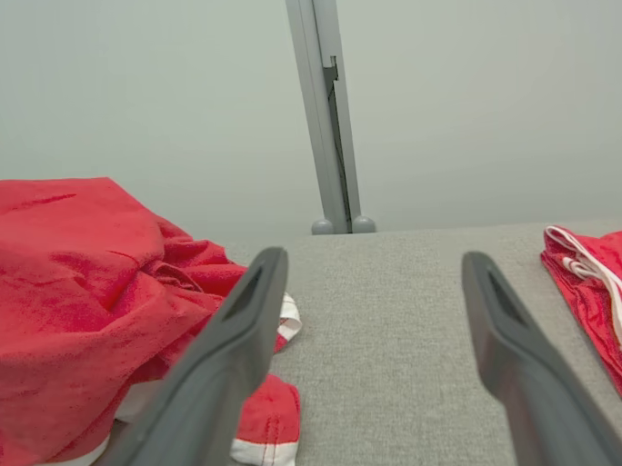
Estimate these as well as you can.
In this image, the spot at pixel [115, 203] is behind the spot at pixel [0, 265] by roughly 8 cm.
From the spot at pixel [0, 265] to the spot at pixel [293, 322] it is 17 cm.
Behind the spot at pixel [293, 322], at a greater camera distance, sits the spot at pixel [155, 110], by 41 cm.
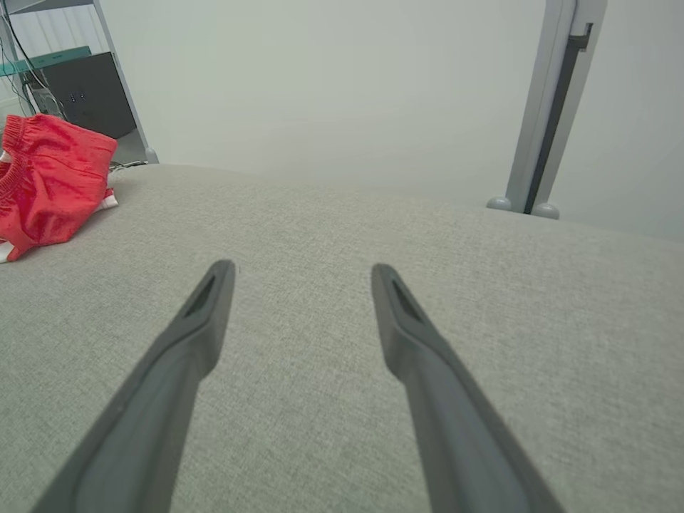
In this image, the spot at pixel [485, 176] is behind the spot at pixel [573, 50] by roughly 13 cm.
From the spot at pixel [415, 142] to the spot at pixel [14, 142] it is 58 cm.
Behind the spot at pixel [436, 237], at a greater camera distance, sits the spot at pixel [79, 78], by 137 cm.
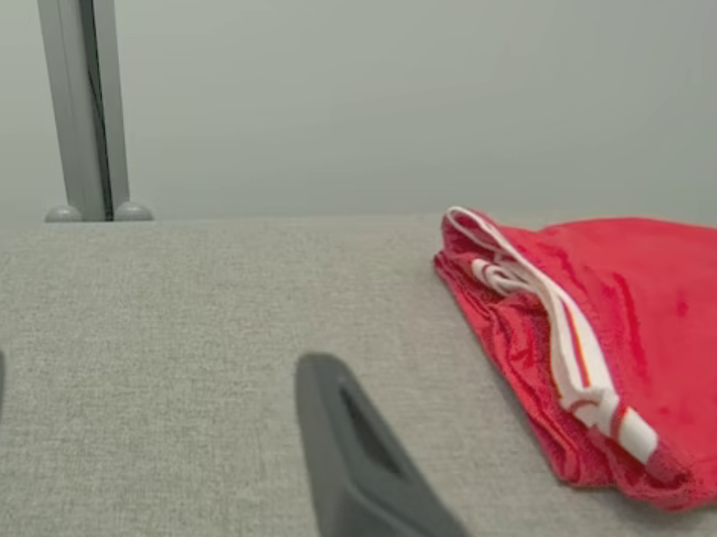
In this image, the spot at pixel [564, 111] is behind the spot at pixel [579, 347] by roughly 44 cm.
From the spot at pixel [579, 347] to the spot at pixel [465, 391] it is 4 cm.
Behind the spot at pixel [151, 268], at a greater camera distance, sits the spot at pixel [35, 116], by 28 cm.
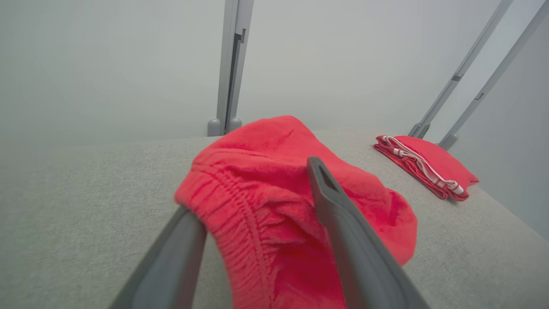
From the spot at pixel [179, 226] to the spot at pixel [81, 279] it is 18 cm.
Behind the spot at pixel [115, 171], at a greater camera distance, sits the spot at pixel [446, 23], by 48 cm.
